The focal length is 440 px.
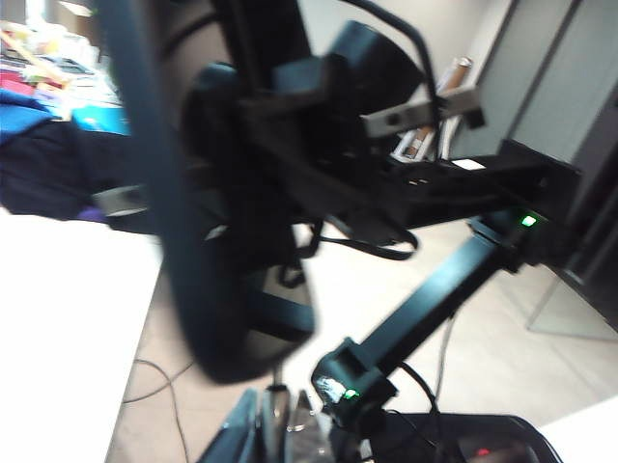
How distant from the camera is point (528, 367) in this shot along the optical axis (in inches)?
94.13

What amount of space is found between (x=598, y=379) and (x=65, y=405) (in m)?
2.84

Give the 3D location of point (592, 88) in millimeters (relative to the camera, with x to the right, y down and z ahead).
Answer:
(2237, -1177, 3578)

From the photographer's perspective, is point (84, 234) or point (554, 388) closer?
point (84, 234)

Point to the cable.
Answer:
(172,389)

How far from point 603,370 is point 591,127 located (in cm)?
197.3

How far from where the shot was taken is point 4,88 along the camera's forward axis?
906 mm

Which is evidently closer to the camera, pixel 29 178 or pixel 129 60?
pixel 129 60

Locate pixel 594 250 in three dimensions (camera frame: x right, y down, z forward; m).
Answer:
(1.781, 0.114, 2.834)

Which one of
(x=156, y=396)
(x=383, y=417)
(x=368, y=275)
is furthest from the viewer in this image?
(x=368, y=275)

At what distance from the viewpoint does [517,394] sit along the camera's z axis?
2.15 metres

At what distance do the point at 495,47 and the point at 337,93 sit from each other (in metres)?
5.33

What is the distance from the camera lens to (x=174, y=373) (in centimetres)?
156.6

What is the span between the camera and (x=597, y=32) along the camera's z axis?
3.60m

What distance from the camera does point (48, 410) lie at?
1.542 ft

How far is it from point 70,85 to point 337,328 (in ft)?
5.03

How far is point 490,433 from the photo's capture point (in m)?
0.65

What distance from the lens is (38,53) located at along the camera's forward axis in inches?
55.41
